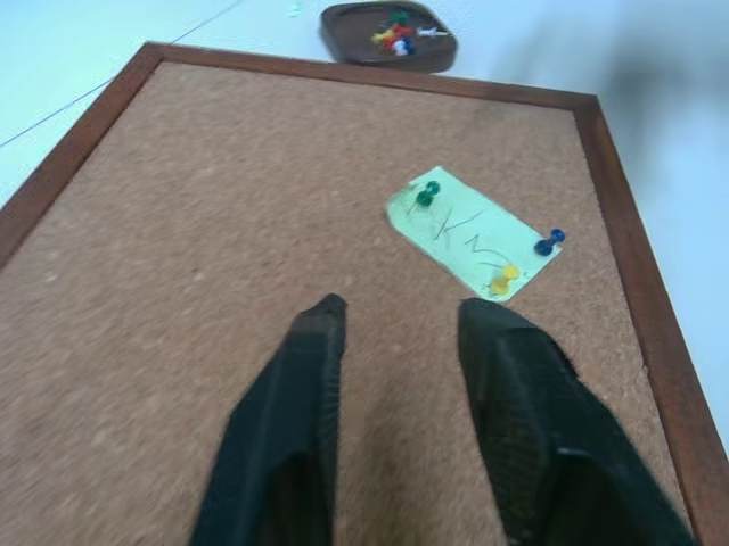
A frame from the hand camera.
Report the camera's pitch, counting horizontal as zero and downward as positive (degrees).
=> 53
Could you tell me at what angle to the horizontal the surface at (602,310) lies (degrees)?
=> 1
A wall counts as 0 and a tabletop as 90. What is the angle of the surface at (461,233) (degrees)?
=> 87
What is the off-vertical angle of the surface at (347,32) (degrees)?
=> 88
